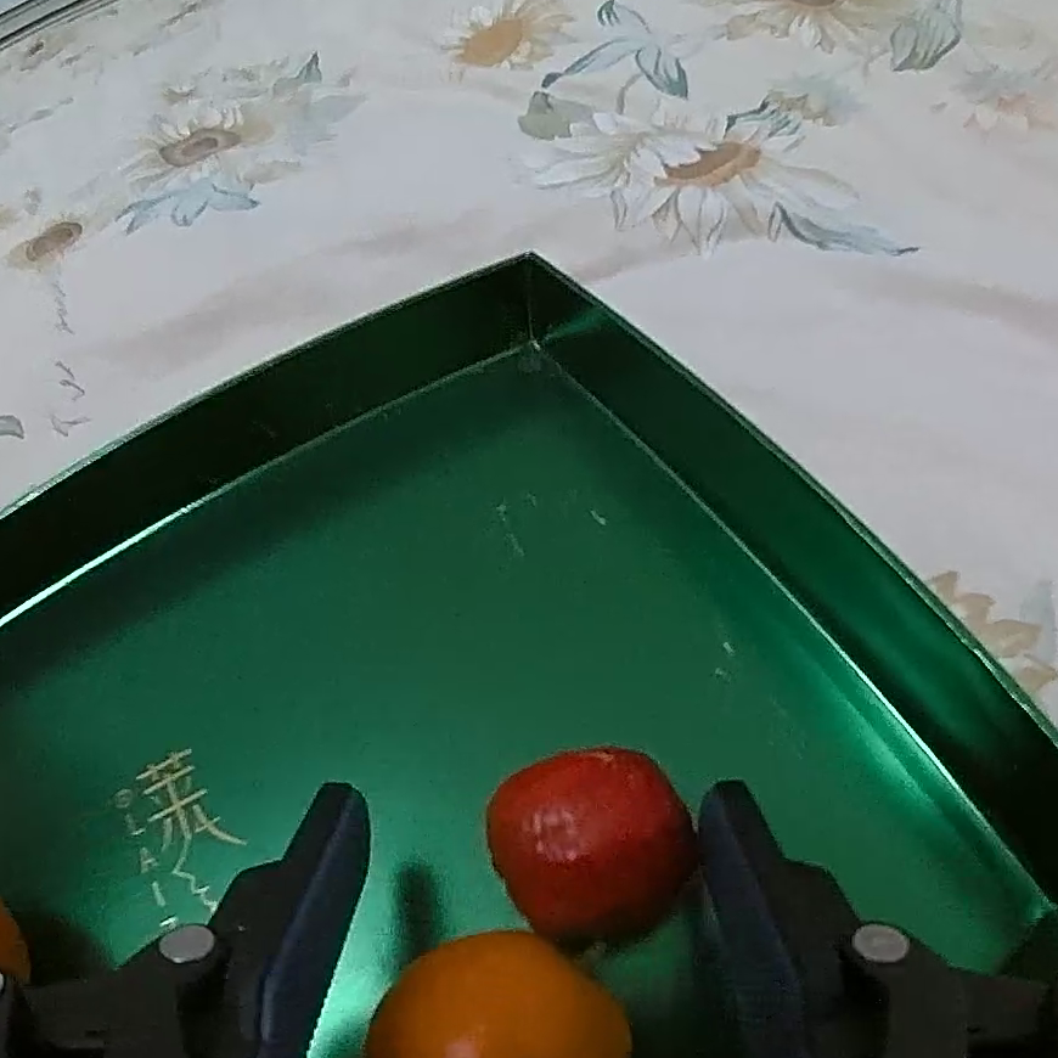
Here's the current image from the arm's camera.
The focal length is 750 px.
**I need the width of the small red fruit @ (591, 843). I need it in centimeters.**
3.0 cm

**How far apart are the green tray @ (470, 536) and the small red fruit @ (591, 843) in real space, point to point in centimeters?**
9.9 cm

